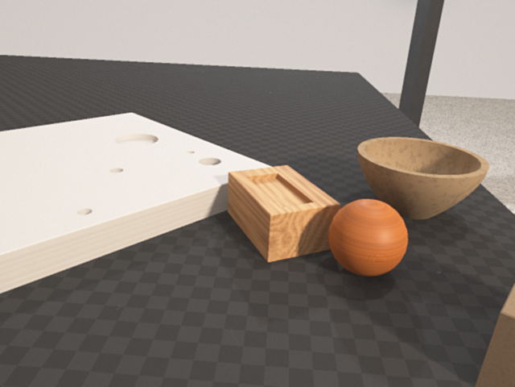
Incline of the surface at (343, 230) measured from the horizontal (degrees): 64°
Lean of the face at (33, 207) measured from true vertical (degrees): 90°
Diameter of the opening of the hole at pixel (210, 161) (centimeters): 1.7 centimetres
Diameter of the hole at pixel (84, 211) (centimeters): 0.8 centimetres
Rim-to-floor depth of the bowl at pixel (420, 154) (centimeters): 3.6 centimetres
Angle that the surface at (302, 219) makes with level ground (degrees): 90°
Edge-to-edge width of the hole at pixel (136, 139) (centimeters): 3.6 centimetres
